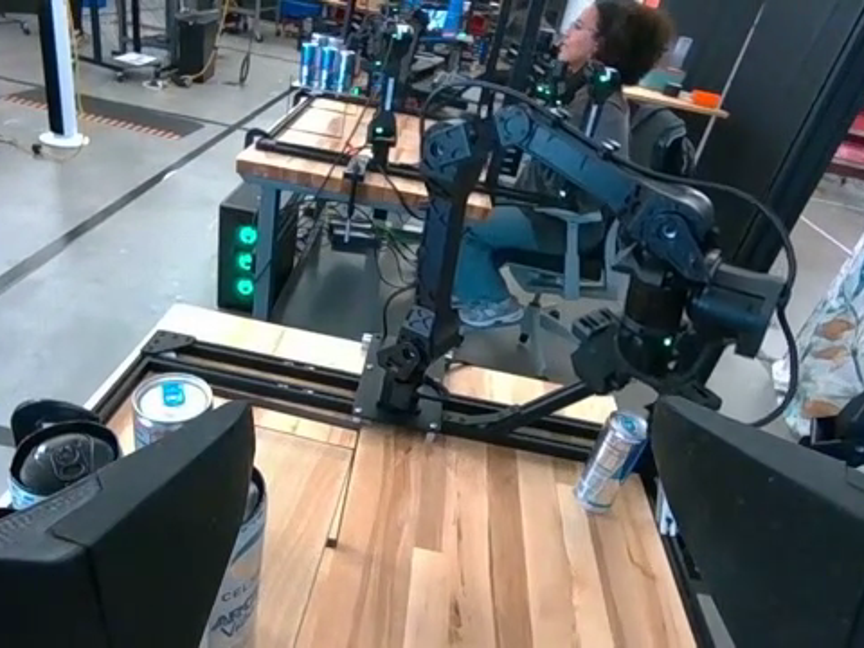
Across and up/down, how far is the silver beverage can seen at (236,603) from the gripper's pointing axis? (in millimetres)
Move 108 mm to the left and 220 mm down.
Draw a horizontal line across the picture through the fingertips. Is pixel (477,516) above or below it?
Pixel (477,516) appears below the fingertips in the picture.
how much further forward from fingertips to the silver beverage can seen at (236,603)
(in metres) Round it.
The silver beverage can seen at (236,603): 0.18 m.
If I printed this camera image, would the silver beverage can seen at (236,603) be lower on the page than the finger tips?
Yes.
